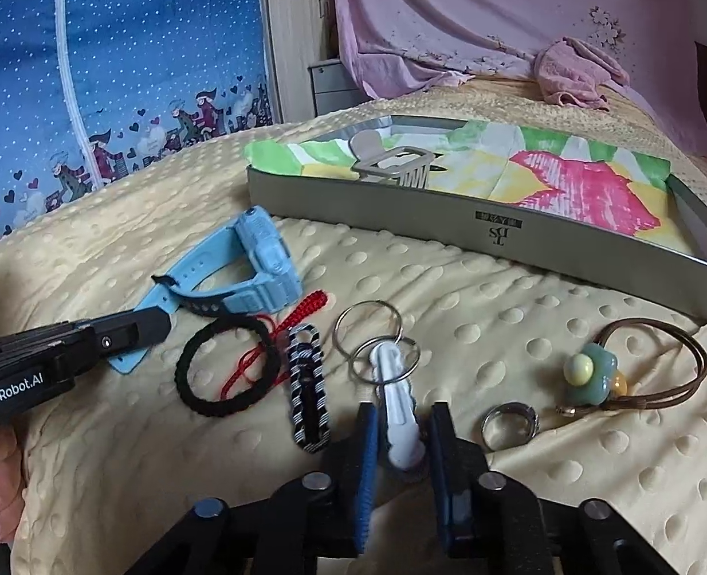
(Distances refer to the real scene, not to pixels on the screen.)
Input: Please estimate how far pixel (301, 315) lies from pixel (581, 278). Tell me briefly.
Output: Around 14.1 cm, point to point.
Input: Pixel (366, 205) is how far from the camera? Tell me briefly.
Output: About 19.9 cm.
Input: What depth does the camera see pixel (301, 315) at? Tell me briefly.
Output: 16.2 cm from the camera.
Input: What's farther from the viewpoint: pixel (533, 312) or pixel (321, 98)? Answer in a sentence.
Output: That's pixel (321, 98).
